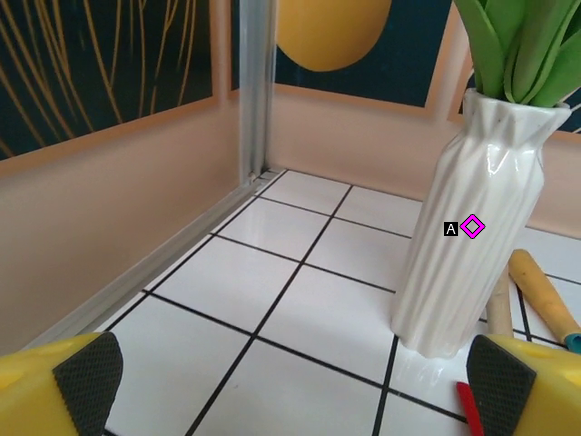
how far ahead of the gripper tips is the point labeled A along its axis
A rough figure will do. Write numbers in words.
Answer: Eleven centimetres.
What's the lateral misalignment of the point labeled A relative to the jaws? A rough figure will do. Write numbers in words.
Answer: Right by ten centimetres.
